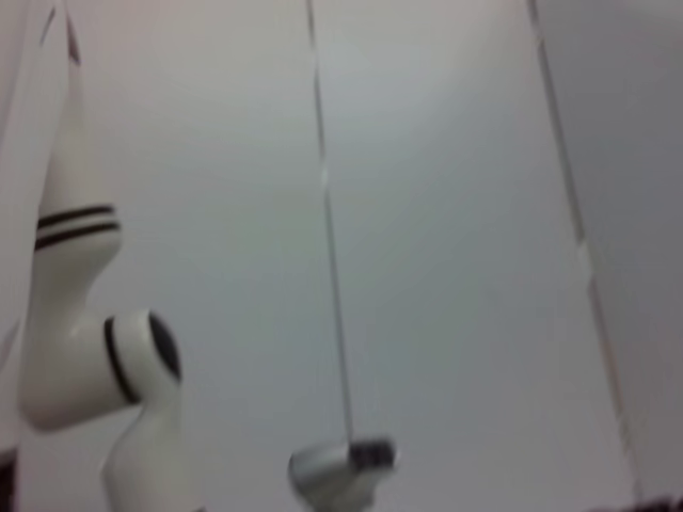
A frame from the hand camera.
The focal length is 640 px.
How far into the scene is the spot at (x=605, y=384), counting from the camera?
Around 91.6 cm.
Figure out whether the spot at (x=269, y=476) or the spot at (x=329, y=43) is nearer the camera.
The spot at (x=269, y=476).
Which one's nearer, the spot at (x=490, y=126) or the spot at (x=134, y=220)?
The spot at (x=134, y=220).
camera to the spot at (x=470, y=291) distance pls
Around 90.4 cm.
